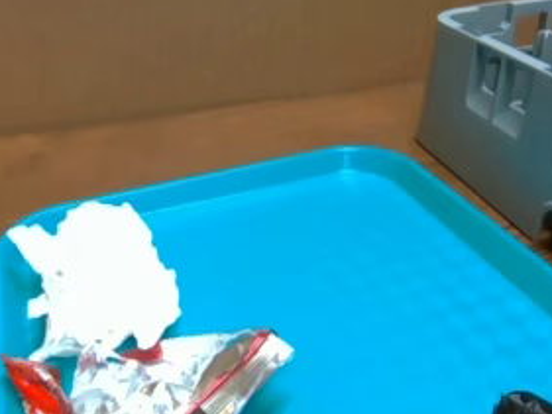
I want to know how far the point at (378, 18) is from the camera. Round it. Tell me briefly. Seen from the camera, the point at (378, 18) lies at a depth of 62cm.
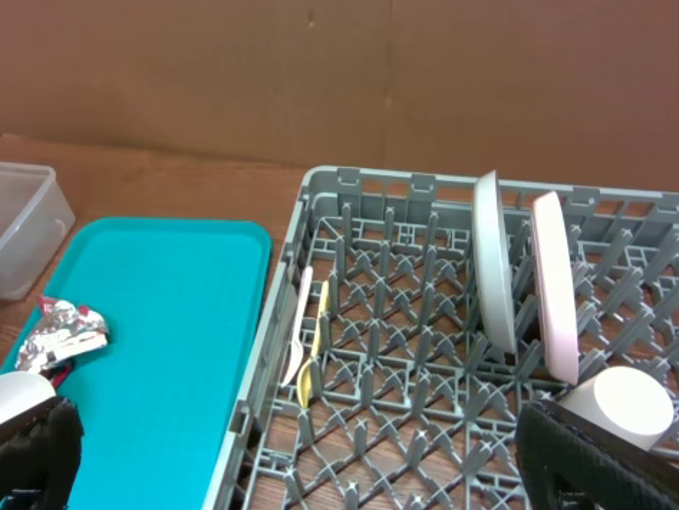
I want to know how far the point at (462, 368) is from the camera. Round it. Tell me briefly. Seen from the camera, the point at (462, 368) lies at a depth of 52cm.
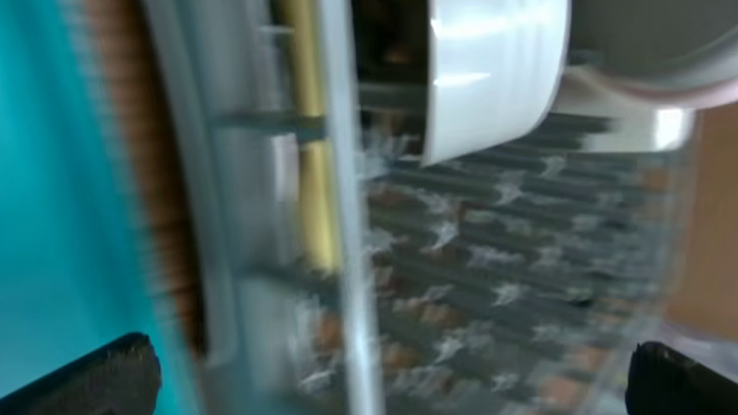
I want to know how far the point at (67, 2) is from the camera. Round it. Tell me briefly. Seen from the camera, the point at (67, 2) lies at a depth of 15cm.
